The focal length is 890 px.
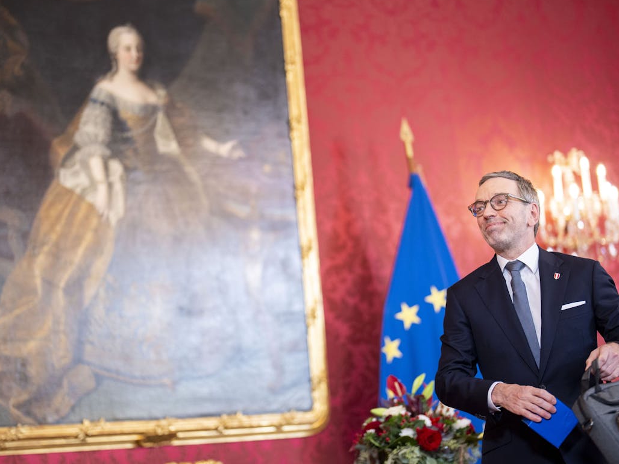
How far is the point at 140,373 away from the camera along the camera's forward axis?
4.52 metres

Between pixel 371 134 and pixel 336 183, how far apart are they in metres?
0.39

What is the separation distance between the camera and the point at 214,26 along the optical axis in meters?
5.10

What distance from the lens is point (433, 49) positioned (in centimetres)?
557

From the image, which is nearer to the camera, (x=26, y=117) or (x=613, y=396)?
(x=613, y=396)

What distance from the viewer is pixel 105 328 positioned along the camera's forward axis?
14.8ft

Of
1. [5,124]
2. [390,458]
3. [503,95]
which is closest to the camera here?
[390,458]

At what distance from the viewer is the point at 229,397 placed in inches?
182

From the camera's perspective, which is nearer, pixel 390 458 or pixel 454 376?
pixel 454 376

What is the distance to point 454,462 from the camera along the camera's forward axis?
3.85 m

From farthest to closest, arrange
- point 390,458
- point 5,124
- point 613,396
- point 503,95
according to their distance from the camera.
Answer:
point 503,95 → point 5,124 → point 390,458 → point 613,396

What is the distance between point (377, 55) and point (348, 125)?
0.52 metres

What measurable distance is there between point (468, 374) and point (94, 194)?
256 centimetres

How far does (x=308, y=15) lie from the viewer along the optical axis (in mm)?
5367

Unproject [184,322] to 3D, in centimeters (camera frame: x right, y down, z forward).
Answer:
(-65, 48, 466)

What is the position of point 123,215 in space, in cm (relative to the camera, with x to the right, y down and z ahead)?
(-98, -9, 468)

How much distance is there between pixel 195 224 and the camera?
15.7 feet

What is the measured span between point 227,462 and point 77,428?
0.78 metres

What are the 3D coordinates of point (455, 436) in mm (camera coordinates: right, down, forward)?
(640, 894, 3894)

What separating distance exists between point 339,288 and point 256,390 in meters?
0.76

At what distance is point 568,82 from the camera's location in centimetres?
577

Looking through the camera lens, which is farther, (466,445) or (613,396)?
(466,445)

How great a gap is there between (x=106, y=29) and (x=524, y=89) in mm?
2600
